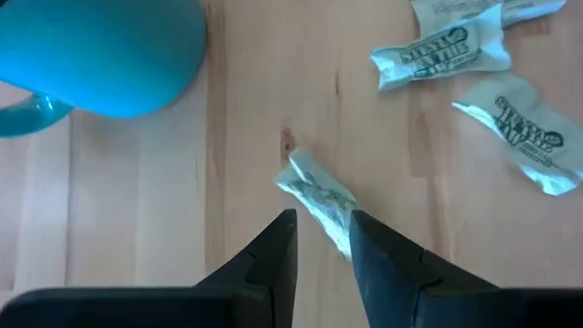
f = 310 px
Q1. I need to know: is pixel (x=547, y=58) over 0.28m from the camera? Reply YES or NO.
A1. NO

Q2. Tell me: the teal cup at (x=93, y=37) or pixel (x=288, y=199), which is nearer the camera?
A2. the teal cup at (x=93, y=37)

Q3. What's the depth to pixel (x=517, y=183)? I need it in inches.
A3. approximately 5.3in

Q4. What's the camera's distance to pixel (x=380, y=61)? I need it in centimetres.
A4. approximately 15.0cm

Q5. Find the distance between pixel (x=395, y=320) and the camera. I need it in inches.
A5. approximately 2.7in

